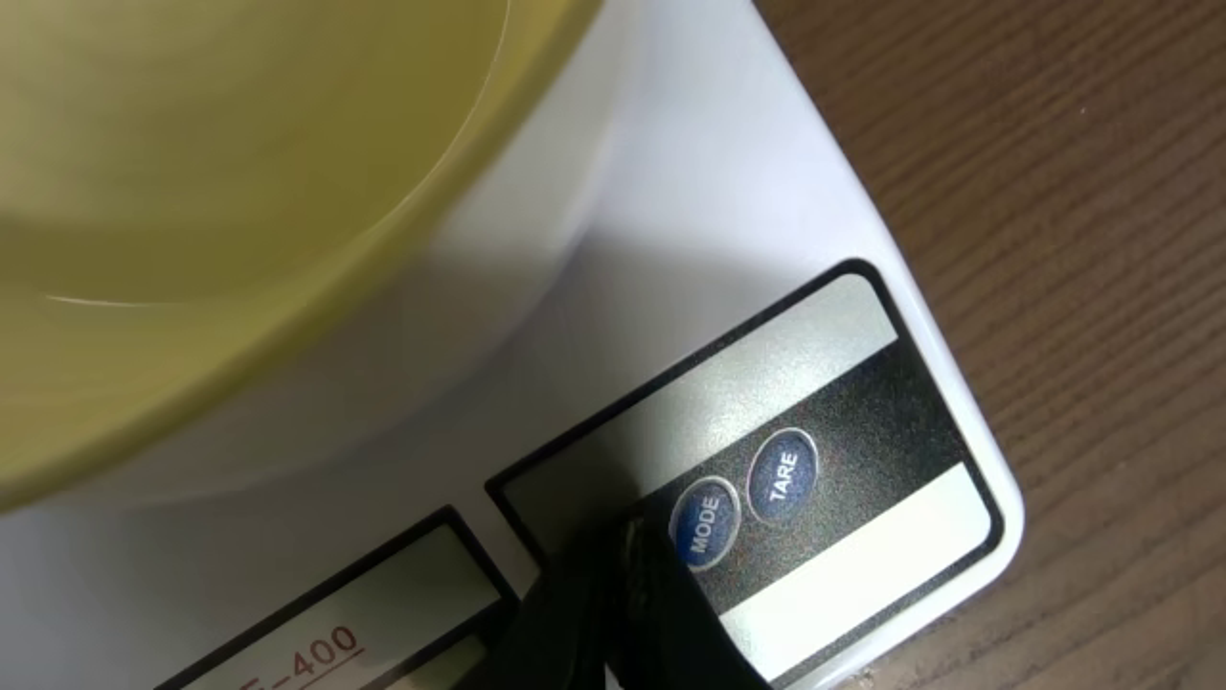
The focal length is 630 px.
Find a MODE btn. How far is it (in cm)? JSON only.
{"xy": [703, 518], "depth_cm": 9.7}
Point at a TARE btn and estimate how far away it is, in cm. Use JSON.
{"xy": [784, 472], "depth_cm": 9.8}
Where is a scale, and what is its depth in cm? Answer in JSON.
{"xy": [805, 230], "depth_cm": 9.5}
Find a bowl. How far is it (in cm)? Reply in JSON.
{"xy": [232, 213], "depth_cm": 7.2}
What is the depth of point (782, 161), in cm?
9.4
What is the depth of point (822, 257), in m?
0.095
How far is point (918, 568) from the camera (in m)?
0.102
